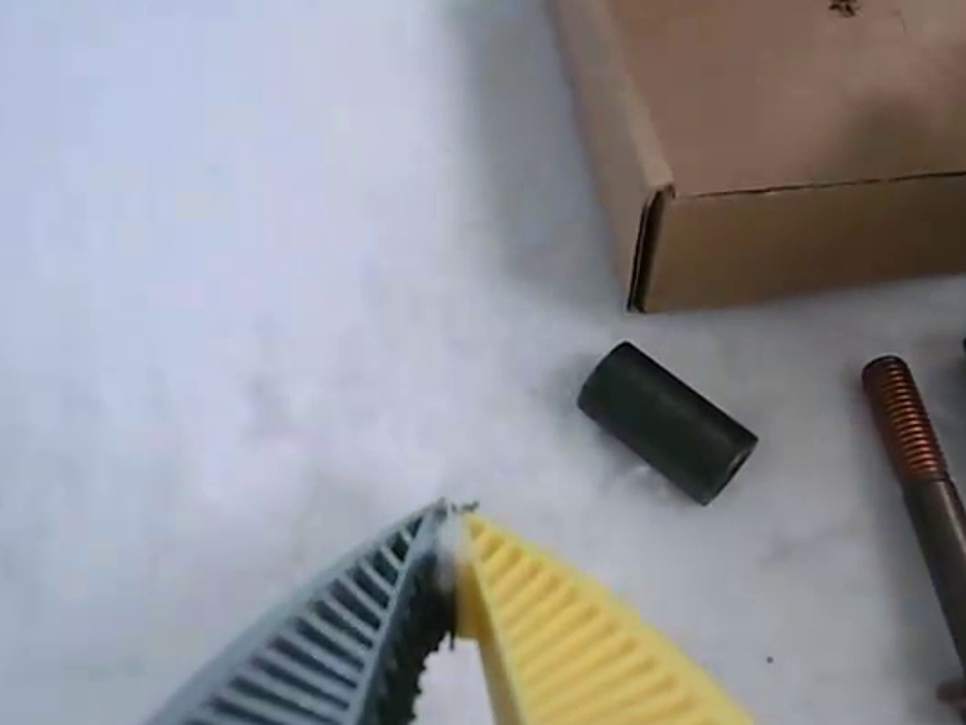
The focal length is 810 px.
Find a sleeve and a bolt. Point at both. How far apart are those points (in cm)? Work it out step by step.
Sleeve: at (666, 423), depth ≈ 17.2 cm
Bolt: at (950, 544), depth ≈ 16.1 cm
Difference in the image plane ≈ 5.8 cm
Depth difference = 17.2 − 16.1 = 1.1 cm
Distance = √(difference in the image plane² + depth difference²) = √(5.8² + 1.1²) = 5.9 cm
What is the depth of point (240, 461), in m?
0.19
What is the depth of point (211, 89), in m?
0.26
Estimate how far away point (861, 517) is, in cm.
17.4
